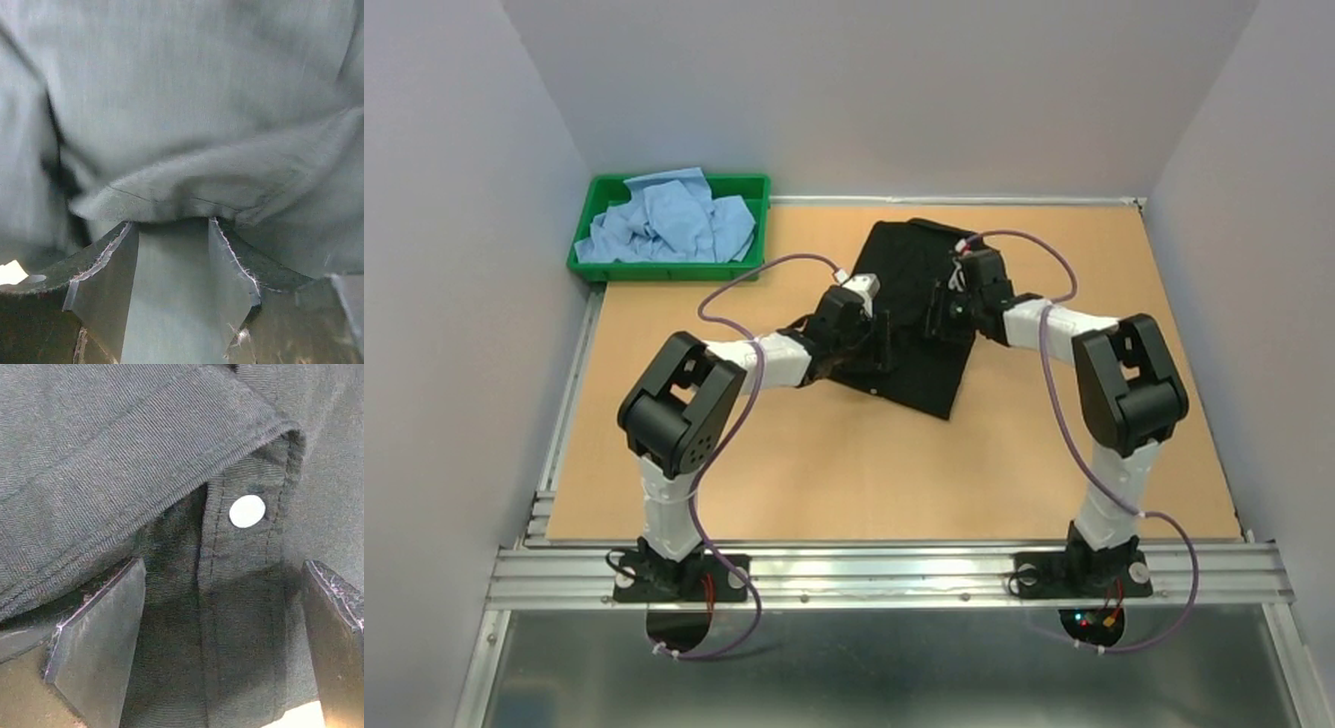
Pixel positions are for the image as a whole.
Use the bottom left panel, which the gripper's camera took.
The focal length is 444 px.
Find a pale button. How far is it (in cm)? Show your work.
Location: (246, 512)
Endpoints: (228, 512), (265, 512)
Size in the image = 265 - 228 = 37 px
Actual size ≈ 1.1 cm
Distance = focal length * actual size / size in the image = 444 * 1.1 / 37 = 13.2 cm
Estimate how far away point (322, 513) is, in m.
0.154
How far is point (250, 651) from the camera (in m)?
0.142
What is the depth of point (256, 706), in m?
0.146
